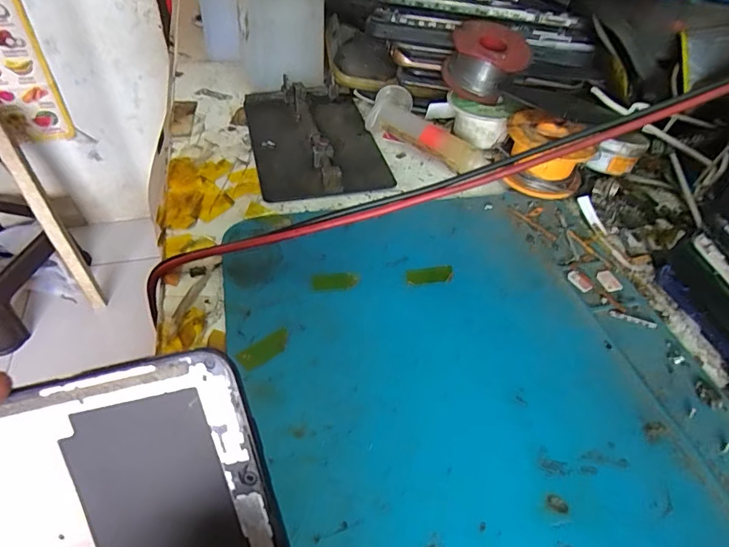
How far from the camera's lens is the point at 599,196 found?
0.912 ft

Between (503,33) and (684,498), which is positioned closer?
(684,498)

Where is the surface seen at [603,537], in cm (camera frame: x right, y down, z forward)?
(7.9, 8.7, 15.4)

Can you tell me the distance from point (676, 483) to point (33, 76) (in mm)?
1558

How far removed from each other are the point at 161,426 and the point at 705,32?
395 millimetres

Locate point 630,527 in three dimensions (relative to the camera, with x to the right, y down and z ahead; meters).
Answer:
(0.089, 0.085, 0.157)

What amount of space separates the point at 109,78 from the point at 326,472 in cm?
144.0

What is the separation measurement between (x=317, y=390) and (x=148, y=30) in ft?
4.492

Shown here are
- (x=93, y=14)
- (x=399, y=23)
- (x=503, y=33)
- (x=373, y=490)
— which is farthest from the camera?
(x=93, y=14)

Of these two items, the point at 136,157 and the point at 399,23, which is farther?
the point at 136,157

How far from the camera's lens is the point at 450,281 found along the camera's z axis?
0.229 meters

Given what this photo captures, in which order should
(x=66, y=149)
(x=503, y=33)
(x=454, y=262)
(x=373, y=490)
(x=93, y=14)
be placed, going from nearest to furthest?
(x=373, y=490) < (x=454, y=262) < (x=503, y=33) < (x=93, y=14) < (x=66, y=149)

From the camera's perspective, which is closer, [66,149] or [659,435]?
[659,435]

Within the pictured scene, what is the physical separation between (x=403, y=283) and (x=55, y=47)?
1403 mm

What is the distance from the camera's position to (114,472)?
0.122 meters

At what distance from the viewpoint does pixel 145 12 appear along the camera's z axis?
1206 mm

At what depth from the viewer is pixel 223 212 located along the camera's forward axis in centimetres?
25.3

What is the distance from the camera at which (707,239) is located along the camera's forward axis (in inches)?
8.14

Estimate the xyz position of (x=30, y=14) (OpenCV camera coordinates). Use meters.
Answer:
(-0.823, -0.638, 1.143)

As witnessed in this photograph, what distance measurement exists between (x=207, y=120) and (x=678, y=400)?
31.3 cm

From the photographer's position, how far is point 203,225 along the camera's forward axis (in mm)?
244

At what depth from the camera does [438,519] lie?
0.508ft

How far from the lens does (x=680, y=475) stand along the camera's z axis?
0.558ft
